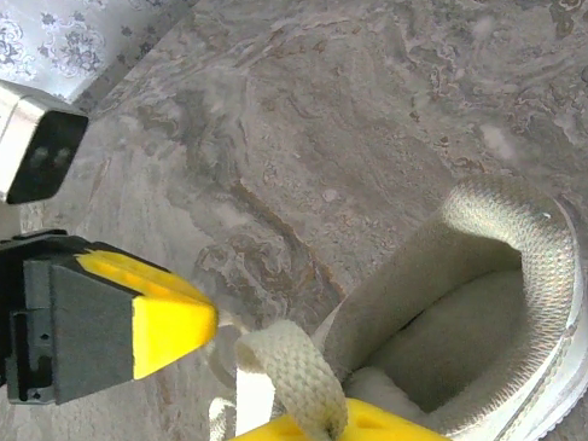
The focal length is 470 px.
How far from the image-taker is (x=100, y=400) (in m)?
0.329

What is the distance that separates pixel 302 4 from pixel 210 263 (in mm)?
286

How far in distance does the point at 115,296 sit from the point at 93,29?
50.2 cm

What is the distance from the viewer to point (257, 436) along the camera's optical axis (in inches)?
2.96

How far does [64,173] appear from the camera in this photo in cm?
22.5

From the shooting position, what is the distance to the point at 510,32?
0.334m

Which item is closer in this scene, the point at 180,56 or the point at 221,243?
the point at 221,243

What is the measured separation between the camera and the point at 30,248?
203mm

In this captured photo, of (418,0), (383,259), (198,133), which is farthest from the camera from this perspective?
(198,133)

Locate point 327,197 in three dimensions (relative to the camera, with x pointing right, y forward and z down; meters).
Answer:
(0.024, 0.331, -0.016)

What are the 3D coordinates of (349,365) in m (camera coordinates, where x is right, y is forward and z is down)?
(0.021, 0.175, 0.055)

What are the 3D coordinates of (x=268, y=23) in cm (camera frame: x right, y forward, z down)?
(-2.5, 48.8, -19.7)

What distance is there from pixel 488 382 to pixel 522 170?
0.572 feet

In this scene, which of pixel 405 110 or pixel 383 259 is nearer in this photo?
pixel 383 259

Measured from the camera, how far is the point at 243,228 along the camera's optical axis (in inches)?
13.87

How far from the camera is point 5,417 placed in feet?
1.192

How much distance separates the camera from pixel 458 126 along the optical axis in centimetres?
31.1

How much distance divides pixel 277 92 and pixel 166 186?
12.7 centimetres

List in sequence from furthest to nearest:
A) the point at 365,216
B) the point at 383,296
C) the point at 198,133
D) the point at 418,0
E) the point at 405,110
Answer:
the point at 198,133 > the point at 418,0 > the point at 405,110 > the point at 365,216 > the point at 383,296

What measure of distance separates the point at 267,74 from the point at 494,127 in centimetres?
22.2

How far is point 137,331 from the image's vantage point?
0.190 metres

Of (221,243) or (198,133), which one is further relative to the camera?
(198,133)

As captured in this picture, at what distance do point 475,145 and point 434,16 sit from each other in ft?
0.467
